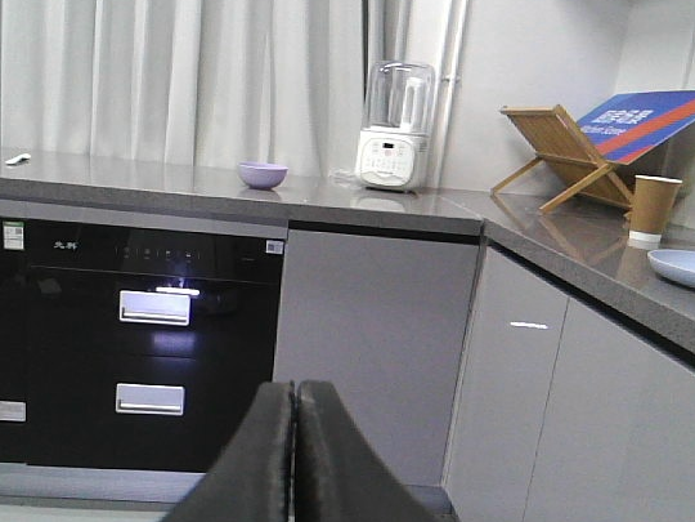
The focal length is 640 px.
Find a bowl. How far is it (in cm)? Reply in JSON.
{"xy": [264, 174], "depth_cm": 159.4}
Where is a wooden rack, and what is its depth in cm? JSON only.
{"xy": [556, 154], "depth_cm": 186.6}
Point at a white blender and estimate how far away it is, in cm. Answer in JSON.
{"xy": [391, 129], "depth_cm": 182.1}
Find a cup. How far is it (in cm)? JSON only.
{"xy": [653, 210], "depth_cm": 136.2}
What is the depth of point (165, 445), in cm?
162.7
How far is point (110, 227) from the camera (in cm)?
146.8
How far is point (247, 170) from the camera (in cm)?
160.4
